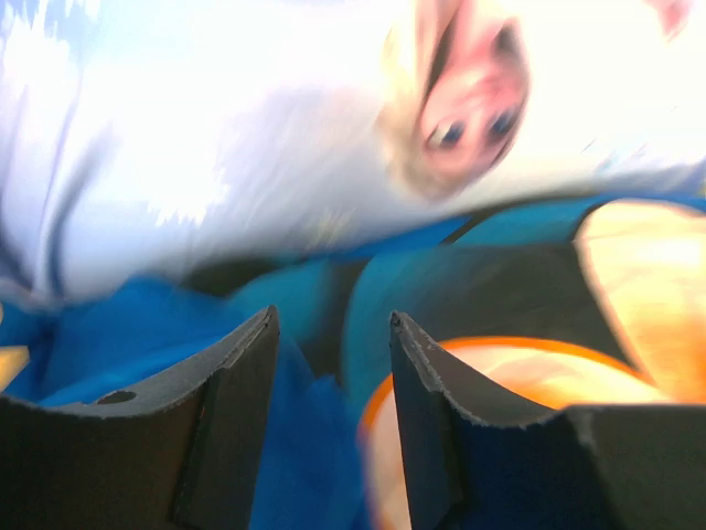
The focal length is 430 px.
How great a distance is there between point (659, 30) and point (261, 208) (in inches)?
10.30

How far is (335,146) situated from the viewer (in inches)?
9.09

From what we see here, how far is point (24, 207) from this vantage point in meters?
0.226

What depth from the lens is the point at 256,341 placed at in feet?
0.381

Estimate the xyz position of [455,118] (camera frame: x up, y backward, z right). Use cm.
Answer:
(8.3, -24.1, 5.8)

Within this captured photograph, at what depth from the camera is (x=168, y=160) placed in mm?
216

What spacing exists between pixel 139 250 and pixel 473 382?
223 millimetres

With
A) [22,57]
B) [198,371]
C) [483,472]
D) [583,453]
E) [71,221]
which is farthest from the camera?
[71,221]

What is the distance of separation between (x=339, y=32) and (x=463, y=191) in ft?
0.399

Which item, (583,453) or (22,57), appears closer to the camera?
(583,453)

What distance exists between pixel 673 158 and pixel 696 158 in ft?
0.099

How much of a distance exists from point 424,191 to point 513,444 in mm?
230

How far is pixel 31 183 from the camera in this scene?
0.219 m

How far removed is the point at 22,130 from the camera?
0.206 m

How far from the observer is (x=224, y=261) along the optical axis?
26.7cm

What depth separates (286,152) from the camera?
22.7cm

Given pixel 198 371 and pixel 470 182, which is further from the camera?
pixel 470 182

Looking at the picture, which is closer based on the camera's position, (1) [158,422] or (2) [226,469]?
(1) [158,422]

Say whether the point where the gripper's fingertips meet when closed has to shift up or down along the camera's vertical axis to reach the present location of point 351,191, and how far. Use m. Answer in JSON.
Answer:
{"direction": "up", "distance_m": 0.062}

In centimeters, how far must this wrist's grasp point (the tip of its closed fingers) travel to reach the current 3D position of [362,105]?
12.6

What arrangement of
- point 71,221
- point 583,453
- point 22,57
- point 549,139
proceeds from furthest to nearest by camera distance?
point 549,139, point 71,221, point 22,57, point 583,453

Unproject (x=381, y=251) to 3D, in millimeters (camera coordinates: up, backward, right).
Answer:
(11, -278, 19)

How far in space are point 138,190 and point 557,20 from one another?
9.60 inches

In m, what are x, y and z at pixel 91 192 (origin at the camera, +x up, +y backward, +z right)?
(0.039, -0.220, -0.134)

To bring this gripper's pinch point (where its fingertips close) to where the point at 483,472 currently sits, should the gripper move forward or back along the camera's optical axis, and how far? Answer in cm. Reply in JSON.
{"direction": "back", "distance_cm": 9.5}

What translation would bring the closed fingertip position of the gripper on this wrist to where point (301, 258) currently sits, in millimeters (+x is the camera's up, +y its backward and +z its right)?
(23, -133, -26)

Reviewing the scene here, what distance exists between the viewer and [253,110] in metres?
0.212
